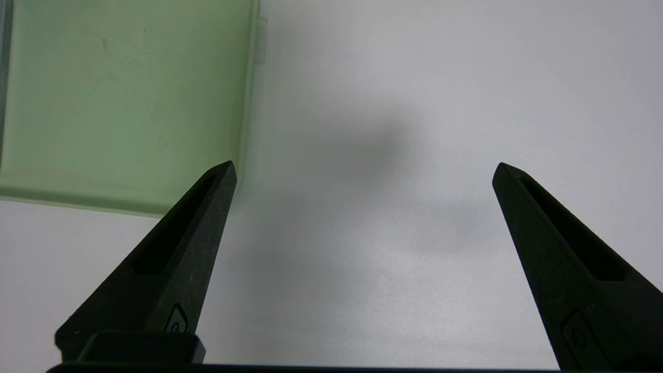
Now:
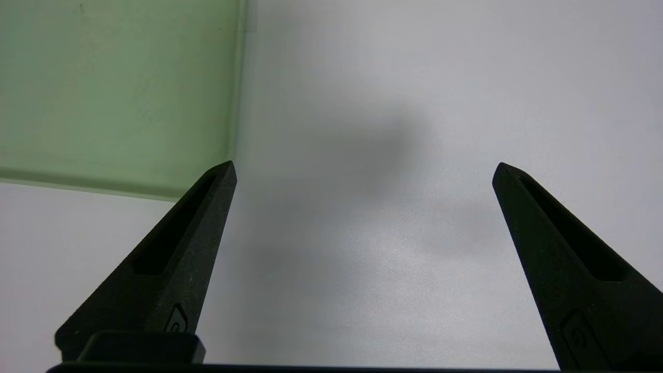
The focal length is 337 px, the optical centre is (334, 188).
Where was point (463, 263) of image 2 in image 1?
[459, 263]
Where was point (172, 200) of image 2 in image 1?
hidden
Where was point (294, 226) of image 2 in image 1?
[293, 230]
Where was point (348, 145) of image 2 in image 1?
[343, 150]
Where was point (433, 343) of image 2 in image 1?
[431, 343]
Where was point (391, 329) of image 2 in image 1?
[390, 330]
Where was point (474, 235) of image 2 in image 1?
[469, 235]
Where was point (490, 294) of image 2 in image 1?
[486, 293]
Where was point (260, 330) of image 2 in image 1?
[261, 333]
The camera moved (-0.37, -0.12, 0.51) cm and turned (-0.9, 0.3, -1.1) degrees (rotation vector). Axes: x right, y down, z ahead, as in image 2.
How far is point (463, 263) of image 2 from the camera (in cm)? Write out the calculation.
Same point in image 1: (459, 263)
Lens distortion: small
With the camera's turn undone = (459, 263) rotated by (0.9, -0.3, 1.1) degrees = (455, 260)
Shift in x = 455 − 463 = -8 px, too small to triangulate
Estimated depth ≈ 21.8 cm
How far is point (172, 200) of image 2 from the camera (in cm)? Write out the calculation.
Same point in image 1: hidden, so can't triangulate
Estimated depth ≈ 21.8 cm
